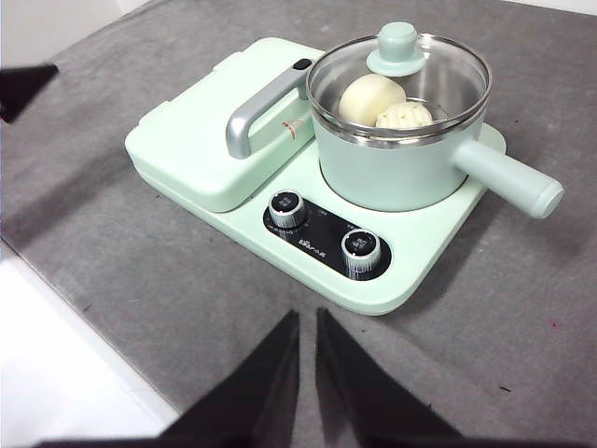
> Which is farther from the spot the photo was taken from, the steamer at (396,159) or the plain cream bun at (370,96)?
plain cream bun
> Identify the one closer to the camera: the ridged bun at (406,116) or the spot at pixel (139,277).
ridged bun at (406,116)
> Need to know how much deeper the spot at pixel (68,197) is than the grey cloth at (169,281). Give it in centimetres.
10.1
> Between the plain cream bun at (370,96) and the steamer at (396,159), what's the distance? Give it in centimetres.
8.4
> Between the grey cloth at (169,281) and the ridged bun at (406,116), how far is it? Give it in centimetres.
28.8
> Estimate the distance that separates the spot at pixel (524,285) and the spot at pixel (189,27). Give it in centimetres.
72.5
